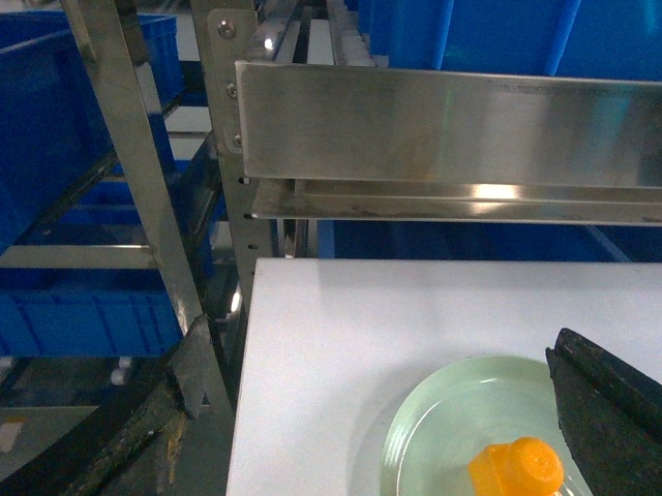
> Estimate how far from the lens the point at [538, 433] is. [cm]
Roughly 27.0 cm
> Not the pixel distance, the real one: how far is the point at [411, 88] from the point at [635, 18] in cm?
Roughly 12.8 cm
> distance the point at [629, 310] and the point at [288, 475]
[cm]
Roughly 30.7 cm
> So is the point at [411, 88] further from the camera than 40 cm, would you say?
No
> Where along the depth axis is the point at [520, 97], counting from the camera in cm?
Roughly 24.0 cm
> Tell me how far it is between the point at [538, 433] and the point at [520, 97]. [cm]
Roughly 21.2 cm
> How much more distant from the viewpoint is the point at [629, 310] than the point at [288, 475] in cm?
Roughly 10.3 cm
